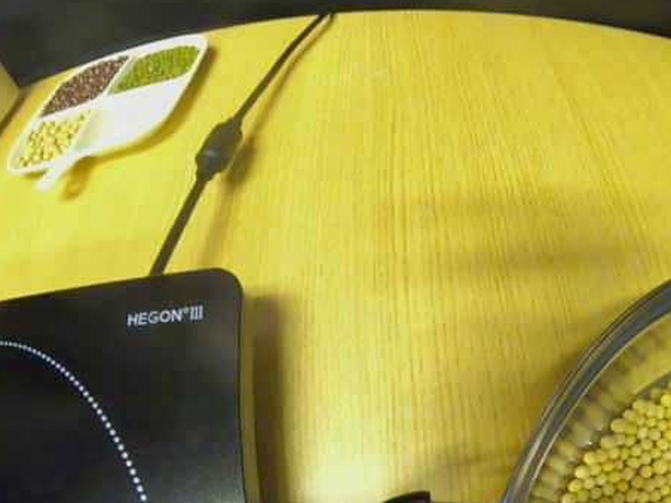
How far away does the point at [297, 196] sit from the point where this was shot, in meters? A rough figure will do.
0.26 meters
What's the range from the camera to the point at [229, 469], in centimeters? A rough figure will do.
14 centimeters
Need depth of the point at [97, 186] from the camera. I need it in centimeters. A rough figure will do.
29 centimeters
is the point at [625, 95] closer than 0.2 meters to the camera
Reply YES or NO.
NO
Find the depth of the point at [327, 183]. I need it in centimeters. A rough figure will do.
26 centimeters
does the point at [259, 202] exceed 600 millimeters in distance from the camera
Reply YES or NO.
NO
